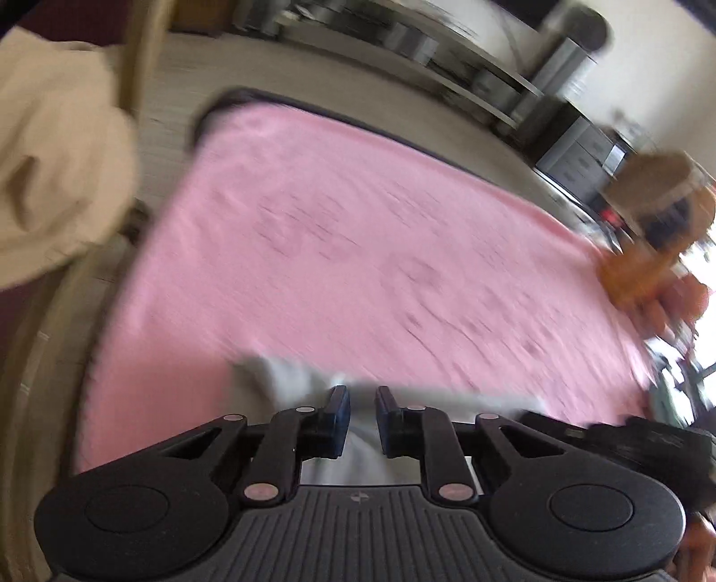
**Question:** point 305,528 or the folded pale grey cloth at 291,376 nearer to camera
**Answer:** Looks like point 305,528.

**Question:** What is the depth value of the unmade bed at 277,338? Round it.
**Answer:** The camera can't see the unmade bed from here.

**Question:** How far away from the viewer does point 513,125 sit? No need to be exact.
**Answer:** That's 1786 mm.

**Question:** Please compute the straight-line distance between point 135,283 and point 436,42. No need to be exact.
**Answer:** roughly 2075 mm

